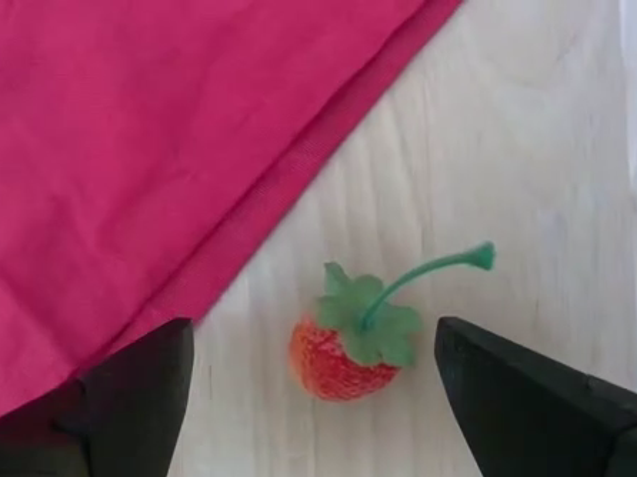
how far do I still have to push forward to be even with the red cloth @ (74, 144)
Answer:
0.032 m
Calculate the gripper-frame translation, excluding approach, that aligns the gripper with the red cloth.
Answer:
left 0.065 m, up 0.042 m
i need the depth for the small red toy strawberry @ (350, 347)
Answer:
0.109 m
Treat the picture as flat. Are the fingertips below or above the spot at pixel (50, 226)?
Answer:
below
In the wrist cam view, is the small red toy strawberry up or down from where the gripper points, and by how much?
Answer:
down 0.001 m
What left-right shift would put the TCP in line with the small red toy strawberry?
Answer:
right 0.007 m
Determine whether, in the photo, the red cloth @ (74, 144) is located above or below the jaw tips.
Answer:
above
